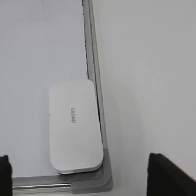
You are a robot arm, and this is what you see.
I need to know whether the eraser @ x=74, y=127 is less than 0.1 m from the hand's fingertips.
no
